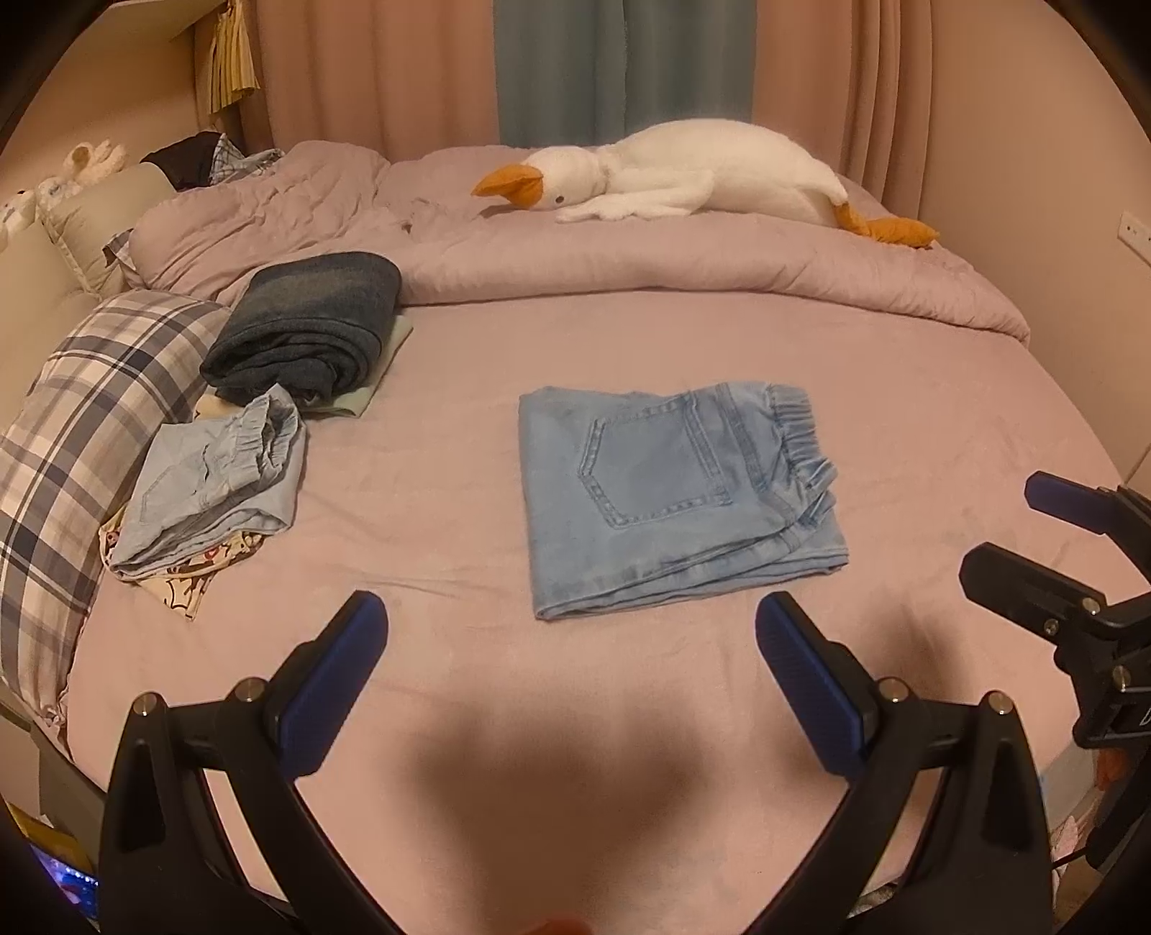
If a gripper can open just wide enough to grasp the blue cloth at pixel (701, 491), can it open wide enough to grasp the back pocket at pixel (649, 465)? yes
In the sentence 'the back pocket is ___ than the blue cloth at pixel (701, 491)', which word makes the sentence true, bigger or smaller? smaller
